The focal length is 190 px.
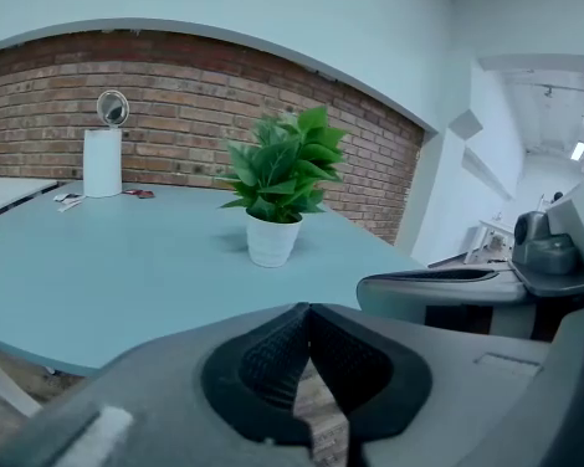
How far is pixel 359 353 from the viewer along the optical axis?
0.068m

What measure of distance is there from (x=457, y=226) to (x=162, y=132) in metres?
2.939

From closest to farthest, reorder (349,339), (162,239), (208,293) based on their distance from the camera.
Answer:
(349,339) < (208,293) < (162,239)

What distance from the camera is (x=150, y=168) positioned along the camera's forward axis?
0.667 m

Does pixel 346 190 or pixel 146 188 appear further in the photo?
pixel 346 190

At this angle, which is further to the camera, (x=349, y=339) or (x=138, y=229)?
(x=138, y=229)

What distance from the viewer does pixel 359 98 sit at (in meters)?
0.849

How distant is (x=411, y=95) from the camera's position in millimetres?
813

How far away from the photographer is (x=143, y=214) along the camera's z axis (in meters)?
0.424

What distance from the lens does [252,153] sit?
0.241 metres

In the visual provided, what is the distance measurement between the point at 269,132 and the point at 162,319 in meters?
0.288

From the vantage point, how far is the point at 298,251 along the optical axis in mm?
411

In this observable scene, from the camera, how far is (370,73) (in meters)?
0.688

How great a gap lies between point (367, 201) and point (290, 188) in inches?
41.64

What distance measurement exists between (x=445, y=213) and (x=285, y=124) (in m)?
1.641

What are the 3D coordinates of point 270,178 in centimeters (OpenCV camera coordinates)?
(-3.2, -8.0, 26.3)

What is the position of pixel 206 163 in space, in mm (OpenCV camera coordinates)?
(-375, -300, 748)
